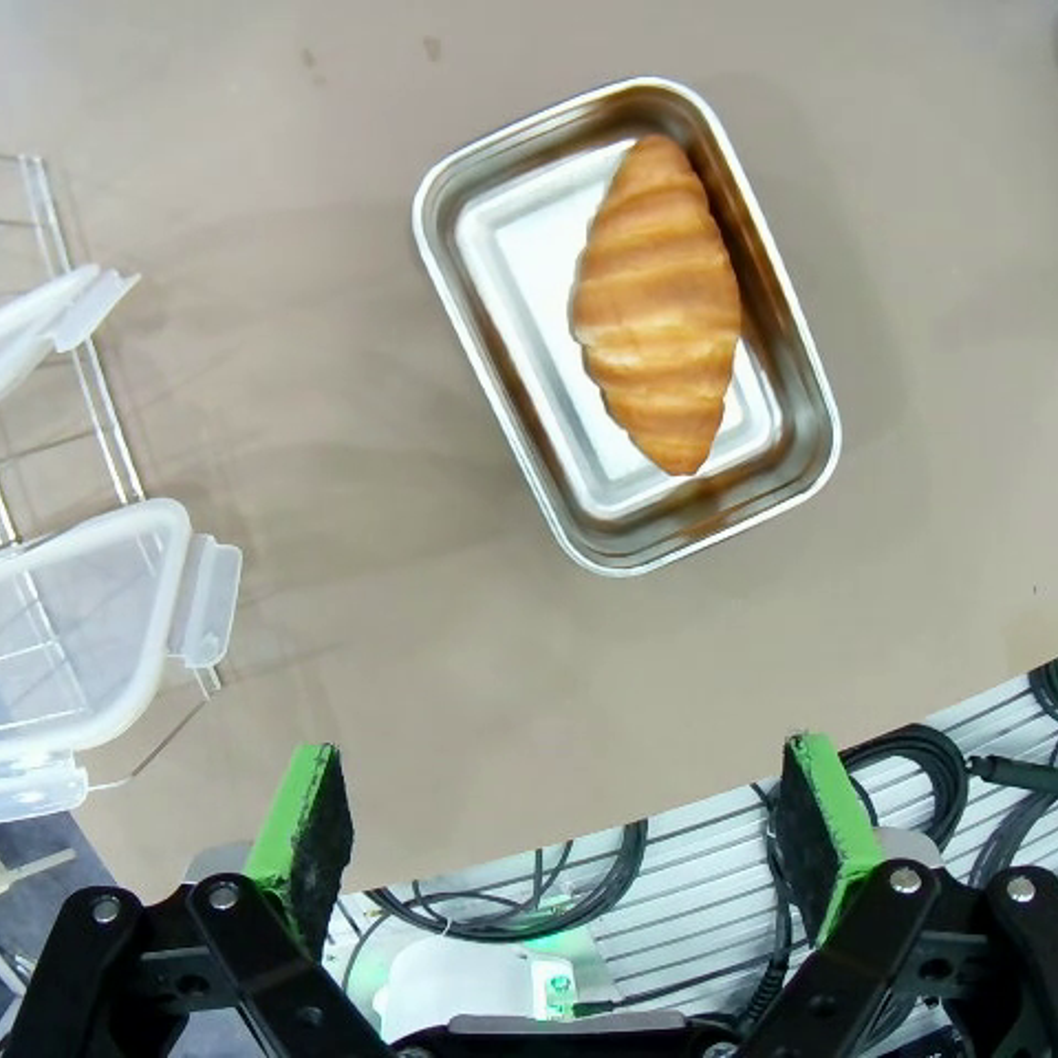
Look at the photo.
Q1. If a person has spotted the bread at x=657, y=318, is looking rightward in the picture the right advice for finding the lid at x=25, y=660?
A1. no

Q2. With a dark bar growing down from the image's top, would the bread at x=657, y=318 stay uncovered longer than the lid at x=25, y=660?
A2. no

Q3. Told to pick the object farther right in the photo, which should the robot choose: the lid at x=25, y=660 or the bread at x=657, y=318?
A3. the bread

